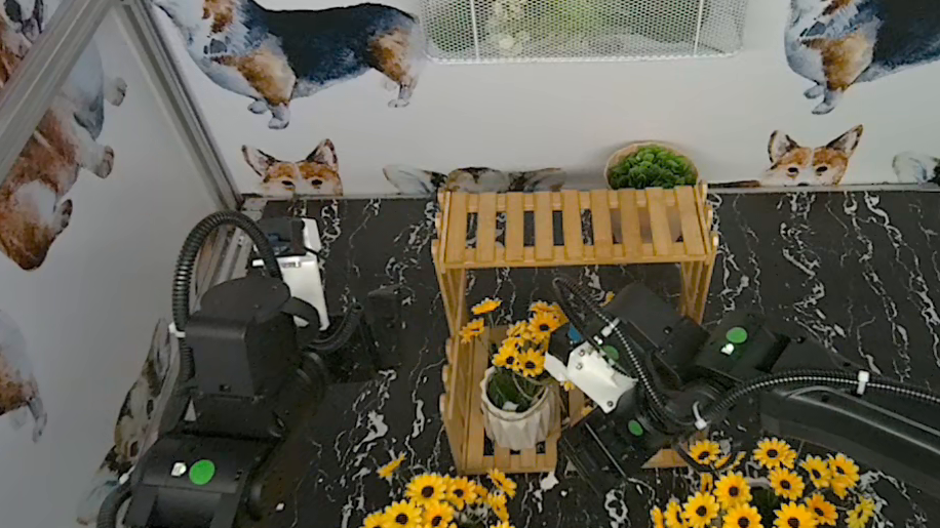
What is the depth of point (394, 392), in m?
1.016
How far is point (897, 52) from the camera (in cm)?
109.6
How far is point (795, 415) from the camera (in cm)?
53.2
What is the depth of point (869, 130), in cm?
120.2
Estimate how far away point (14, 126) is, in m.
0.742
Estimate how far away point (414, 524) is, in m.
0.726
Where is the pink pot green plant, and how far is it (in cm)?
(639, 164), 111.1 cm
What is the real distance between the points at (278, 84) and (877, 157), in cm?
94.1
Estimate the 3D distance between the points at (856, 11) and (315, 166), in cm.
84.2
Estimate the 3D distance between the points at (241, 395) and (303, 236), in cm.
15.4
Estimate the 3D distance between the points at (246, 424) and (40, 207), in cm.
49.0
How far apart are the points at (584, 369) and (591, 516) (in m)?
0.258
